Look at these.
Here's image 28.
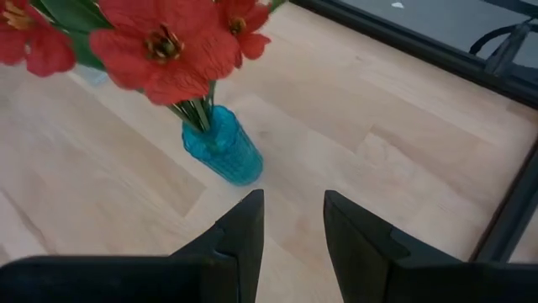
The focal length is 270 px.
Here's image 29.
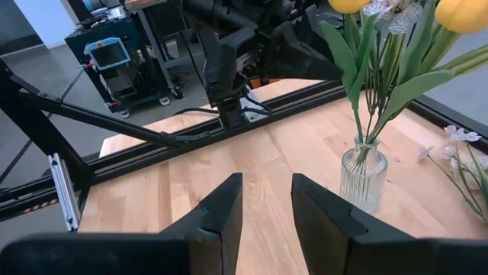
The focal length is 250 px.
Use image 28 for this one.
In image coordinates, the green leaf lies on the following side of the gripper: left.
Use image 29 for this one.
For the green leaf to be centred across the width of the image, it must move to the left.
